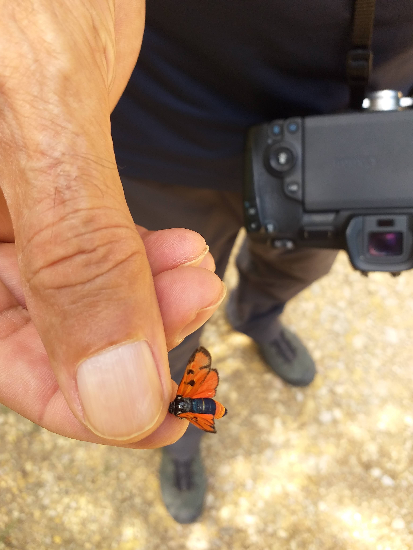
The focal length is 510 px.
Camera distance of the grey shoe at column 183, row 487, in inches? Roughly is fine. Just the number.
42

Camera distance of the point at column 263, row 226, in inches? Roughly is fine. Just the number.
29

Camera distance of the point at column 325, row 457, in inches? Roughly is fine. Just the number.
45

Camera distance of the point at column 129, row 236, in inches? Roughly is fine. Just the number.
17

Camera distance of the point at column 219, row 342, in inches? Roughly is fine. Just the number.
52

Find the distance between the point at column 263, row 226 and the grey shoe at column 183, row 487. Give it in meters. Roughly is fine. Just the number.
0.64

